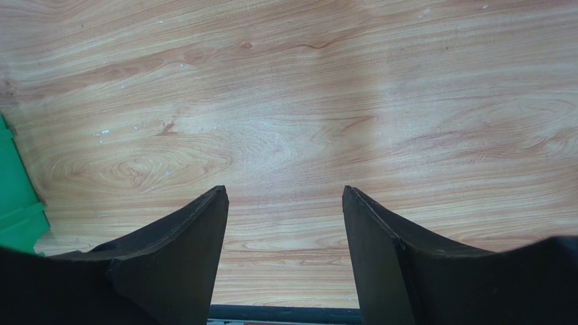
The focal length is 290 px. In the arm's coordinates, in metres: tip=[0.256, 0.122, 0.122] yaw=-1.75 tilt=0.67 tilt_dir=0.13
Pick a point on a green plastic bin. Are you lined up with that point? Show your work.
Green plastic bin: at (23, 218)
Where the gripper would land if lowered straight down: (315, 151)
Gap right in the picture ≈ -0.323 m
Gap up in the picture ≈ -0.085 m
Picture right, in the arm's axes = (cos(yaw), sin(yaw)) = (cos(-1.75), sin(-1.75)) = (-0.178, -0.984)
Picture up, in the arm's axes = (-sin(yaw), cos(yaw)) = (0.984, -0.178)
Move = gap right × picture right + gap up × picture up = -0.323 × (-0.178, -0.984) + (-0.085) × (0.984, -0.178) = (-0.026, 0.333) m
Goal = tip + move = (0.256, 0.122) + (-0.026, 0.333) = (0.230, 0.455) m
Distance to move = √((-0.026)² + 0.333²) = 0.334 m
Lined up (within 0.02 m)? 0.334 ≥ 0.02, so no
